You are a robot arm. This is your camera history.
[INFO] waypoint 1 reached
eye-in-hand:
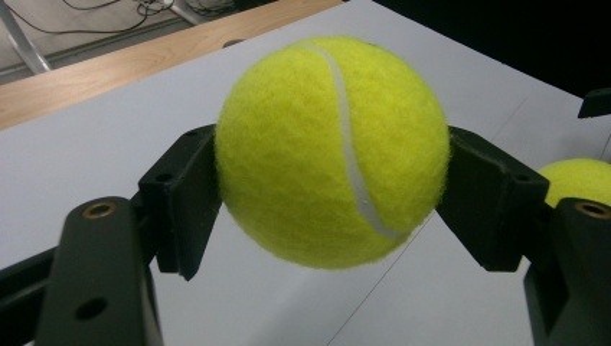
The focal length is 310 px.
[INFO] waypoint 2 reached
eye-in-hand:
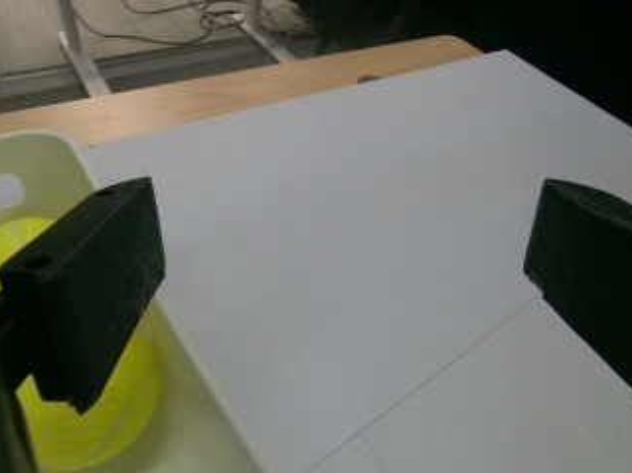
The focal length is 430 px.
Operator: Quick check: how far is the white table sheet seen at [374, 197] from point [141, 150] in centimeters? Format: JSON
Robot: {"estimate_cm": 19.8}
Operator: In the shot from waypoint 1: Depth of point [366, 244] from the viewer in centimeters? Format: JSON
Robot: {"estimate_cm": 6.7}
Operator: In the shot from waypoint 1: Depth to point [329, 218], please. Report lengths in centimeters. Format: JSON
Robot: {"estimate_cm": 6.2}
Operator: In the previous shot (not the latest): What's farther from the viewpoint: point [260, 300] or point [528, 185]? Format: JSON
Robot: {"estimate": "point [260, 300]"}
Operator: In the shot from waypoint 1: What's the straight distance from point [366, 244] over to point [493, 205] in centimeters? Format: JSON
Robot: {"estimate_cm": 3.5}
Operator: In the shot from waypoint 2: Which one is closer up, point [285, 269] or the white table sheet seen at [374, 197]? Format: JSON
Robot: {"estimate": "point [285, 269]"}
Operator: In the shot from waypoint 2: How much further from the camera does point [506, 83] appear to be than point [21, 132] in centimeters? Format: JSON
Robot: {"estimate_cm": 36.0}
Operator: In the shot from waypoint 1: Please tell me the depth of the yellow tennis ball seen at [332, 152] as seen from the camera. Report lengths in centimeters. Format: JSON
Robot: {"estimate_cm": 5.9}
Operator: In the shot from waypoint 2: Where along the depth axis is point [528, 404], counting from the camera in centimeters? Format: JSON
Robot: {"estimate_cm": 26.8}
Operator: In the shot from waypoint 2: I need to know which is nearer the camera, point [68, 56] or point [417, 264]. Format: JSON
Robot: {"estimate": "point [417, 264]"}
